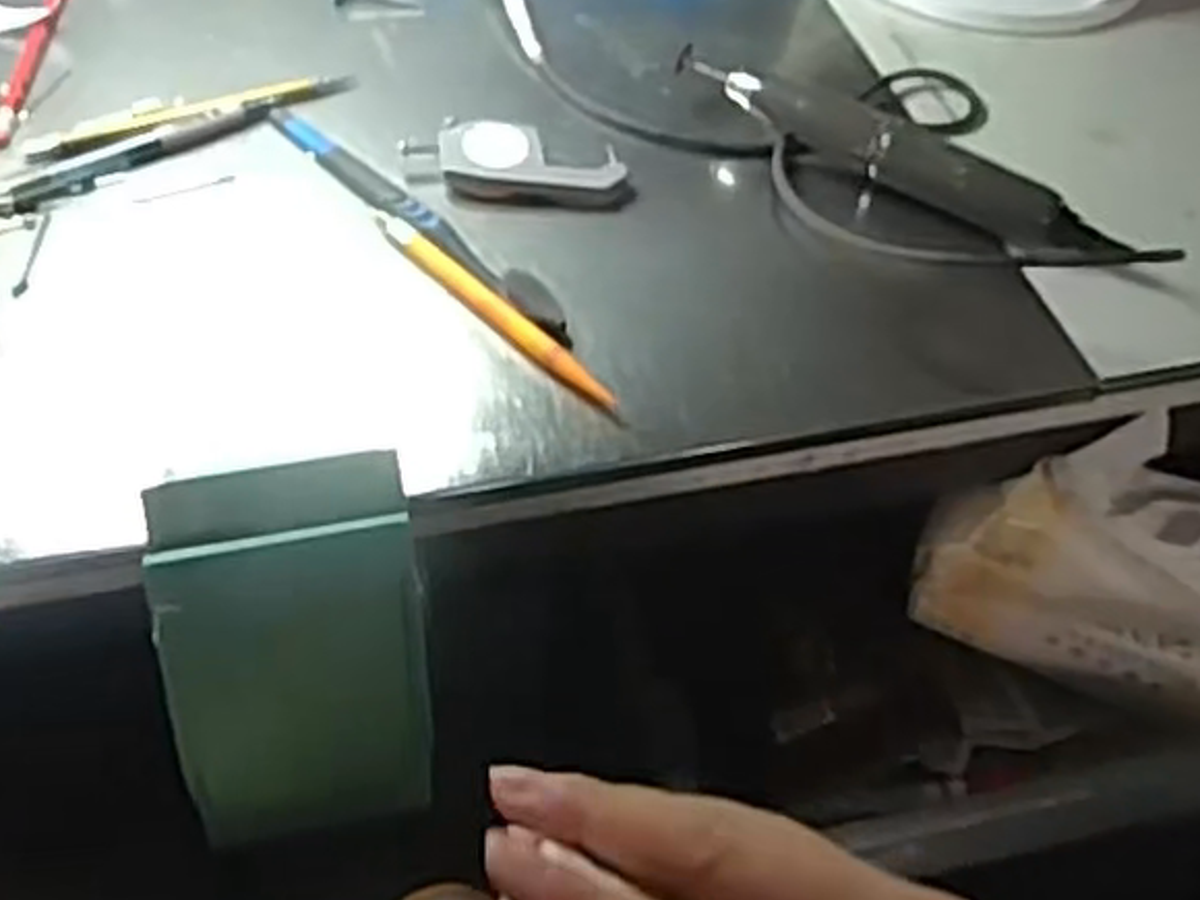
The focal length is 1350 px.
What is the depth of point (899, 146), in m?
0.57
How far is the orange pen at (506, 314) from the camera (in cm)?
53.0
